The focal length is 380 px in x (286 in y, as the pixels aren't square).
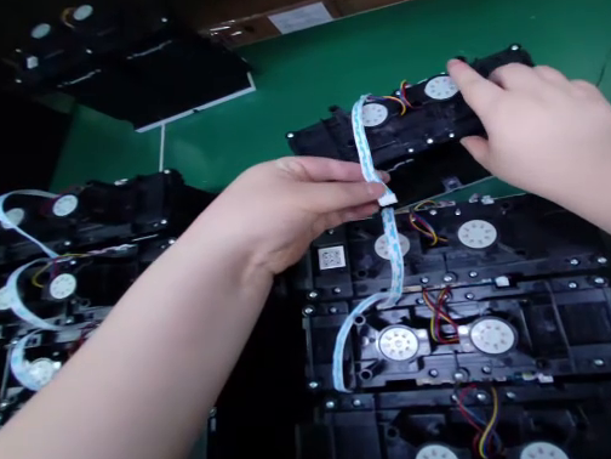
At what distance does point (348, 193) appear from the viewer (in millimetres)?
215

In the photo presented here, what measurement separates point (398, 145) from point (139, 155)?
0.481m

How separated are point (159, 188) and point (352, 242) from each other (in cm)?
19.1

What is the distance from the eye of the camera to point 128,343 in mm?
194

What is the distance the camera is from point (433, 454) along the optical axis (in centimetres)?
21.1

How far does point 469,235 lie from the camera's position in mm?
223

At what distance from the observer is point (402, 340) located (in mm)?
231

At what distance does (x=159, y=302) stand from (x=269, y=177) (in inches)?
3.61

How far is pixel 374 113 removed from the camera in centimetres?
25.7

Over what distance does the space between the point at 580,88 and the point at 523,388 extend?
0.242 metres

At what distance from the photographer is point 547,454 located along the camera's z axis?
18.4 cm

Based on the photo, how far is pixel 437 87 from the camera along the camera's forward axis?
239mm

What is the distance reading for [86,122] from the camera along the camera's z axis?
2.292 ft

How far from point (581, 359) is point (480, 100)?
0.213 m

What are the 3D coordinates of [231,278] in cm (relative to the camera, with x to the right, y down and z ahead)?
(-3.3, 3.0, 20.7)

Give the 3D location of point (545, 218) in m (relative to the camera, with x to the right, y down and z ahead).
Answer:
(0.157, -0.009, 0.225)

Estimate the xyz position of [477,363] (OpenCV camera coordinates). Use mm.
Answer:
(108, 112, 235)
